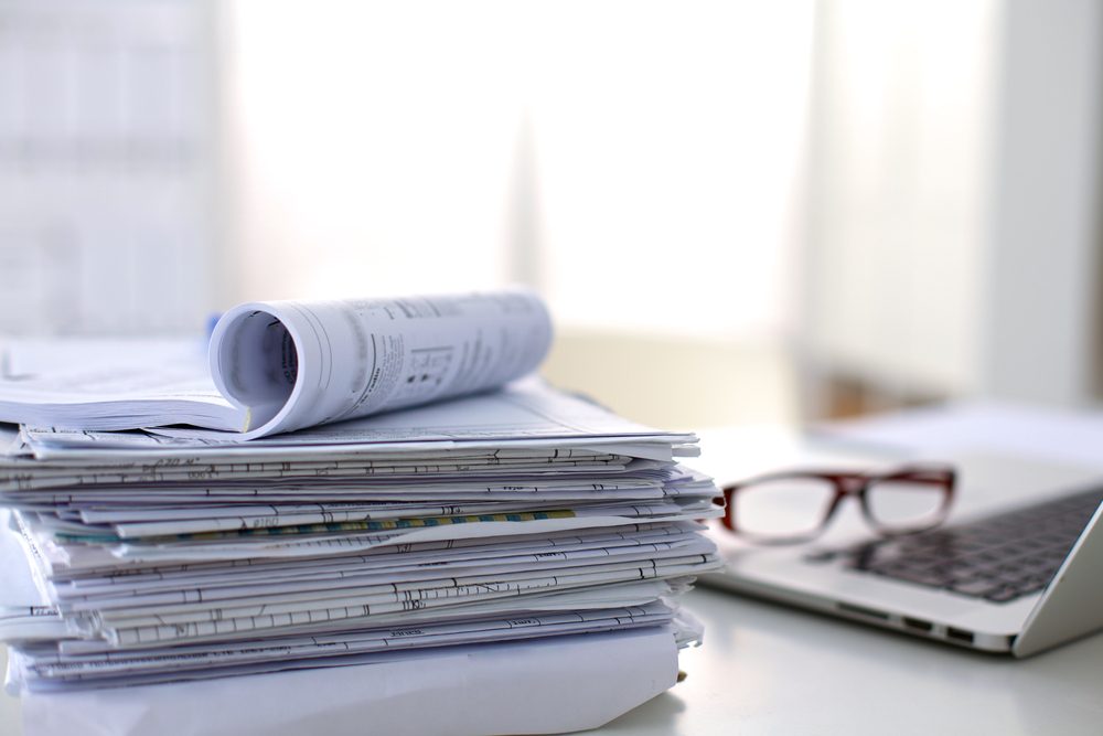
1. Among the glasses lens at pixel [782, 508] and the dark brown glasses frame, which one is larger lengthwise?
the dark brown glasses frame
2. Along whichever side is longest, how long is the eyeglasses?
~13.0 cm
